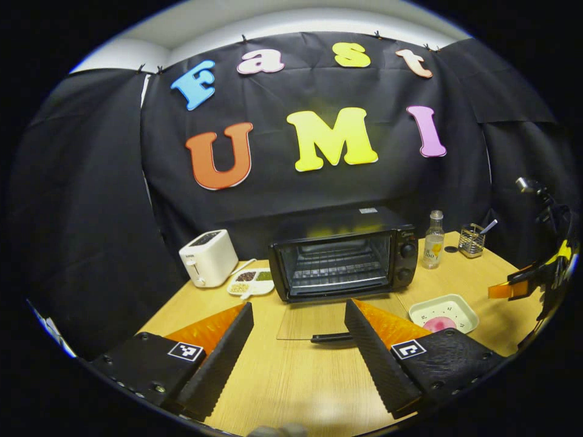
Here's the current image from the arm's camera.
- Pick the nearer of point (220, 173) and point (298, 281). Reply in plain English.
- Between point (220, 173) and point (298, 281), the one closer to the camera is point (298, 281).
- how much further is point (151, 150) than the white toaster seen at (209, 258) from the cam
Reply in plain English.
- With the white toaster seen at (209, 258) set to zero depth, point (151, 150) sits at 11.6 cm.
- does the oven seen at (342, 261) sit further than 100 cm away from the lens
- nope
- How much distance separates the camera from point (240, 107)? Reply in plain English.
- From the look of it, point (240, 107) is 68.7 cm from the camera.
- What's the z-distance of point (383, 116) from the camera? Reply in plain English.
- The distance between the lens and point (383, 116) is 63.7 cm.
